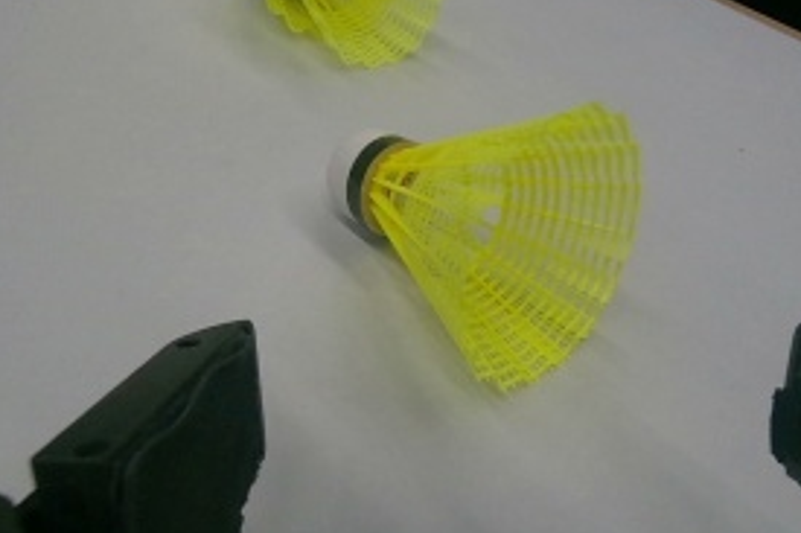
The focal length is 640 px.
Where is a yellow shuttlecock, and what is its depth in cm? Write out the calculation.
Pixel: (365, 4)
Opposite edges: (281, 14), (435, 14)
Size in the image = 435 - 281 = 154 px
Physical size ~ 6.4 cm
Distance from the camera = focal length * physical size / size in the image = 640 * 6.4 / 154 = 26.6 cm
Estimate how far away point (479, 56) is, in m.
0.281
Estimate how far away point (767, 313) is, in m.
0.193
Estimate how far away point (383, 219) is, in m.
0.162
